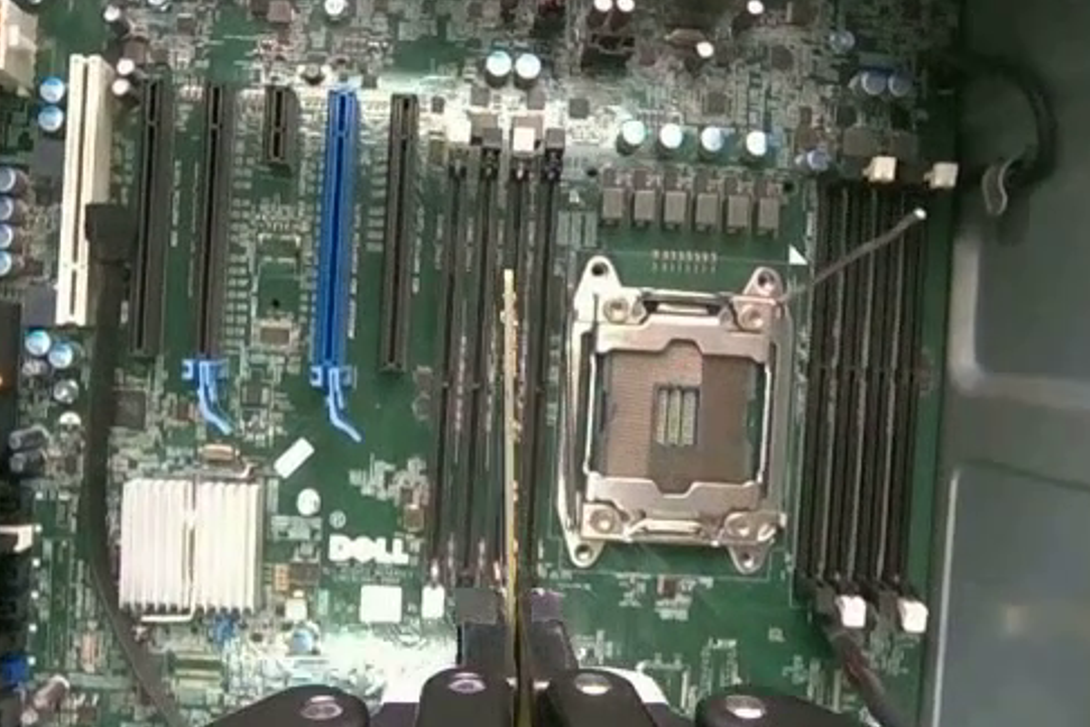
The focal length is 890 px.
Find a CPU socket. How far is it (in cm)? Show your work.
Location: (680, 375)
Endpoints: (668, 544), (683, 293)
Apparent span = sqrt((683 - 668)**2 + (544 - 293)**2) = 251 px
Physical span ~ 8.4 cm
Distance from the camera = focal length * physical span / apparent span = 890 * 8.4 / 251 = 29.8 cm
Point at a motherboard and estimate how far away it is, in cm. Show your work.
Location: (481, 324)
Endpoints: (21, 378), (940, 360)
Apparent span = sqrt((940 - 21)**2 + (378 - 360)**2) = 919 px
Physical span ~ 30.7 cm
Distance from the camera = focal length * physical span / apparent span = 890 * 30.7 / 919 = 29.7 cm
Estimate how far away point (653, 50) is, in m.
0.296
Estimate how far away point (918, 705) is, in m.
0.300
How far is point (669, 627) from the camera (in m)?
0.299
